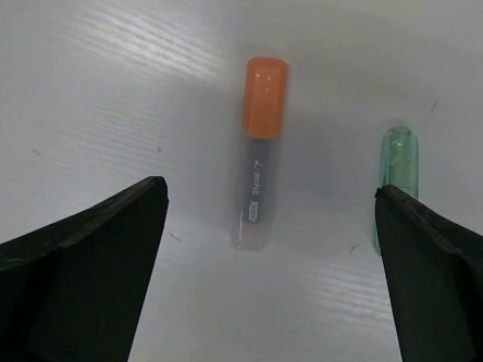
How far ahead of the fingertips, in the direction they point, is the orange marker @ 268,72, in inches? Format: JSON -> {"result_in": 4.0}
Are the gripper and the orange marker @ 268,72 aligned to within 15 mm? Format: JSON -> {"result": false}
